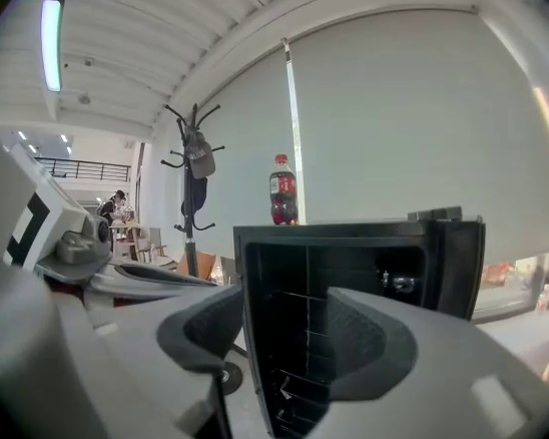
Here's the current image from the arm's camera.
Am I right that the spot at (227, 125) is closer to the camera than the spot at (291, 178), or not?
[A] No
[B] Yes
[A]
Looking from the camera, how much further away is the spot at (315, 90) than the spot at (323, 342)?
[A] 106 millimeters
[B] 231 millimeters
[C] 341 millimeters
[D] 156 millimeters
[B]
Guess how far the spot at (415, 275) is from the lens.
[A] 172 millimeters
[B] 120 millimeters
[A]
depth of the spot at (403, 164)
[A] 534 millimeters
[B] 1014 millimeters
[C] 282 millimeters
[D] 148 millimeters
[A]
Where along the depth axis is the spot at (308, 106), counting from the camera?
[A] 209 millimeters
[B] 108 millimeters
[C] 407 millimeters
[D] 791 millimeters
[D]
